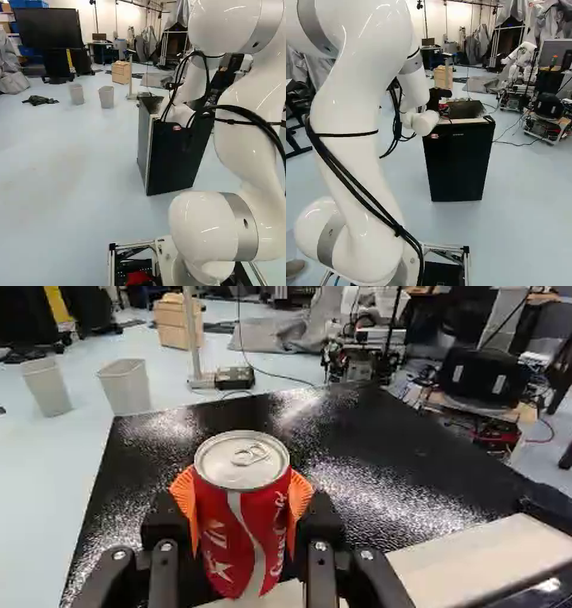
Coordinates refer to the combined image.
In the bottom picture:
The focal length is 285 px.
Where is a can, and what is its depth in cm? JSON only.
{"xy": [243, 513], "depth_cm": 15.4}
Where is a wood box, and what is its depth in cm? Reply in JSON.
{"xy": [178, 323], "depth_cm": 347.5}
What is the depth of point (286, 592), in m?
0.222
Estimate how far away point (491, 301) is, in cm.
187.8
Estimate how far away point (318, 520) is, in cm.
13.9
